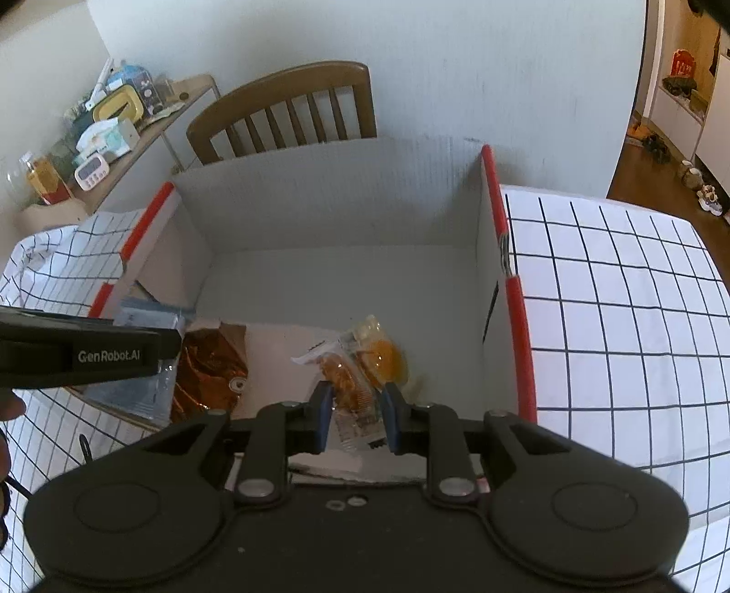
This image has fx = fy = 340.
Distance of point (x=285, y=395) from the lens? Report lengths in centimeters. 24.9 centimeters
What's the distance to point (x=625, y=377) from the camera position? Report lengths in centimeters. 20.3 centimeters
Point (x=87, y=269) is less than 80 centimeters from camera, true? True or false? True
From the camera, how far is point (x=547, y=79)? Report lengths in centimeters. 67.0 centimeters
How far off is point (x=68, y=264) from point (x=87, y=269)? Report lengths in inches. 3.6 inches
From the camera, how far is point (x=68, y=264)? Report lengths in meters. 0.436 meters
